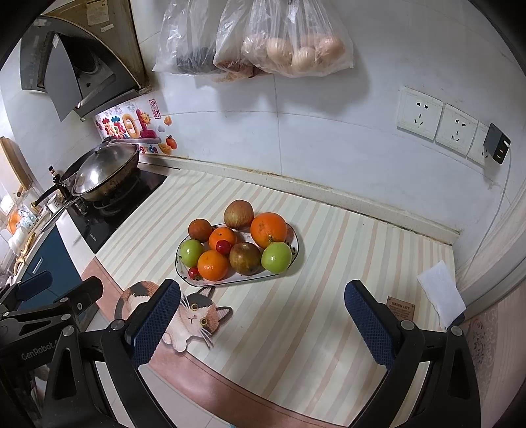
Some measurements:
Question: Suppose the green fruit at (x=276, y=257) and the paper tag at (x=402, y=309) switched positions. On which side of the green fruit at (x=276, y=257) would the paper tag at (x=402, y=309) then be, right or left?
(A) left
(B) right
Answer: (A)

Question: If a cloth were dragged sideways across the view toward the right, which would be the final one it met, the paper tag at (x=402, y=309) or the green fruit at (x=276, y=257)?
(A) the green fruit
(B) the paper tag
Answer: (B)

